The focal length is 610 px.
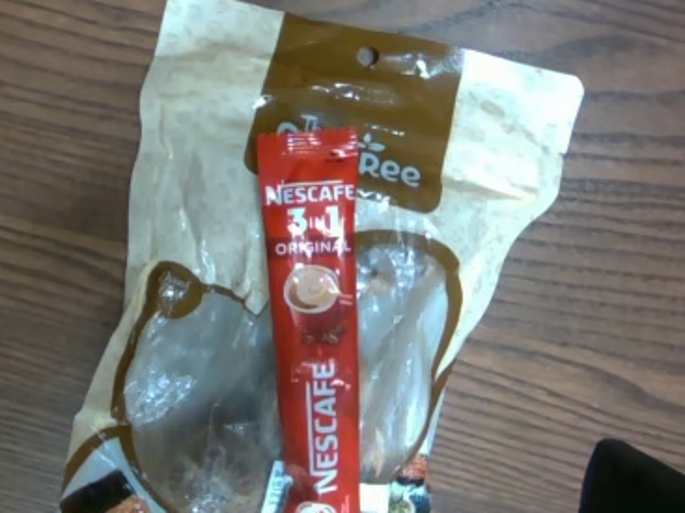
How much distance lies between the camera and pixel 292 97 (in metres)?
0.212

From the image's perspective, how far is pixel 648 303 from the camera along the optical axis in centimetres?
25.8

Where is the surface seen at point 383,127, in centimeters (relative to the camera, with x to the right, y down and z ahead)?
(1.3, -4.5, 21.8)

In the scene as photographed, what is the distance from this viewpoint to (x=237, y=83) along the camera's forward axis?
0.691ft

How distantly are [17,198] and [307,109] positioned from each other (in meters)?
0.120

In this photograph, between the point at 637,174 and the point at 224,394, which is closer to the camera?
the point at 224,394

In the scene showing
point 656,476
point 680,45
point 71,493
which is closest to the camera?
point 656,476

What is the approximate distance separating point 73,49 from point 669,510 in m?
0.227

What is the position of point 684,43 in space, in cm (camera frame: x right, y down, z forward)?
(12.4, -7.9, 24.4)

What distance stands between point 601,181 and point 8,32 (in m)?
0.234

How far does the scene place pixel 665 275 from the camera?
0.257 metres

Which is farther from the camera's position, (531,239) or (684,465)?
(684,465)

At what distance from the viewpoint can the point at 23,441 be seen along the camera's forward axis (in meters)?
0.239

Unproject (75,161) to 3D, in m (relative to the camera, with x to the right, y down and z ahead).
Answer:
(-0.104, -0.037, 0.225)

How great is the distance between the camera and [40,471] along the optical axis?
24.2cm

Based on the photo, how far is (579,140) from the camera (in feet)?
0.805

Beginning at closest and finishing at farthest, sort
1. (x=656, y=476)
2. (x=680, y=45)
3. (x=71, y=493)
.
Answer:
1. (x=656, y=476)
2. (x=71, y=493)
3. (x=680, y=45)

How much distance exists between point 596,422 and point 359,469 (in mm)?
107

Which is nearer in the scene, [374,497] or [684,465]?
[374,497]

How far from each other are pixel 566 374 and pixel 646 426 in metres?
0.041

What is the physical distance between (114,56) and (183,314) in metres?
0.101

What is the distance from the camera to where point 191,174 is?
21.1 cm

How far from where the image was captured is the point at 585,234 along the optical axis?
0.823ft
